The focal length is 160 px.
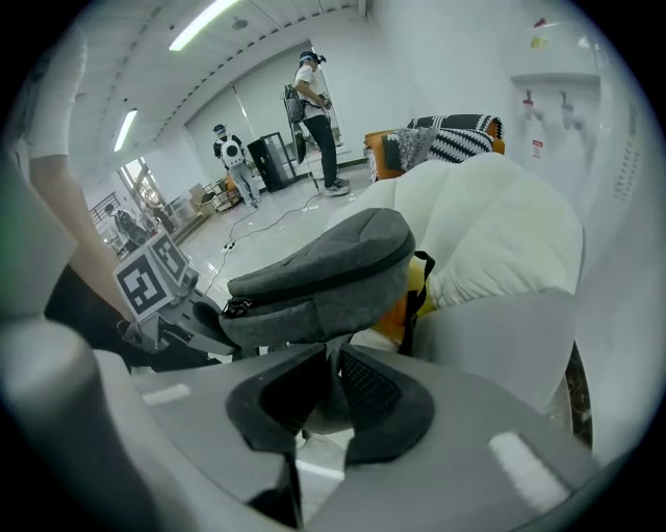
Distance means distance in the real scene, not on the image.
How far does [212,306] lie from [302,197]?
2.075m

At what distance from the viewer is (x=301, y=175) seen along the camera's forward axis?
9.433ft

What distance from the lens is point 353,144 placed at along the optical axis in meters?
2.432

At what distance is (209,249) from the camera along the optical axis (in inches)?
67.44

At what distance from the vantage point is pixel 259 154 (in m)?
2.395

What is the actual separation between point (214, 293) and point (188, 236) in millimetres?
3391

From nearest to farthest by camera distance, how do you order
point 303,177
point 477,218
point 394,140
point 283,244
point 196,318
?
point 196,318 → point 477,218 → point 394,140 → point 283,244 → point 303,177

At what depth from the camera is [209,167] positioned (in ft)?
9.307

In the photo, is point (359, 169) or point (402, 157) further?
point (359, 169)

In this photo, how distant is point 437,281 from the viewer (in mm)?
399

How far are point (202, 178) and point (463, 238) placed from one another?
4.996 m

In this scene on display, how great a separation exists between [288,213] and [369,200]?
4.239 feet

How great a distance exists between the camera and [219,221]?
2685mm

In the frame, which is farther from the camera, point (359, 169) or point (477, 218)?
point (359, 169)

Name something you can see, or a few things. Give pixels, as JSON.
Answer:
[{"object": "backpack", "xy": [324, 275]}, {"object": "grey strap", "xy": [331, 383]}]

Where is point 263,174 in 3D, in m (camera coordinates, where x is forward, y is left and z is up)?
(2.710, 1.408, 1.851)

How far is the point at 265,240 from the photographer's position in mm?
1362

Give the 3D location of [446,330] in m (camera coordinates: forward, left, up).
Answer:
(0.225, -0.192, -0.110)
